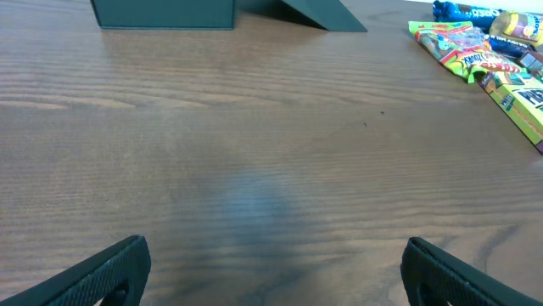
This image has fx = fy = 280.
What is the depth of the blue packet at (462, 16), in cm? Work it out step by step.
True size ≈ 12.5 cm
Opposite edges: (433, 12), (493, 21)
Size in the image = √((493 − 433)² + (21 − 12)²) = 61 px
Distance from the camera = focal length × true size ÷ size in the image = 280 × 12.5 ÷ 61 = 57.4 cm
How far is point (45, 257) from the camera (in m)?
0.19
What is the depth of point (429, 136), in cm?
33.2
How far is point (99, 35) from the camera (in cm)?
35.0
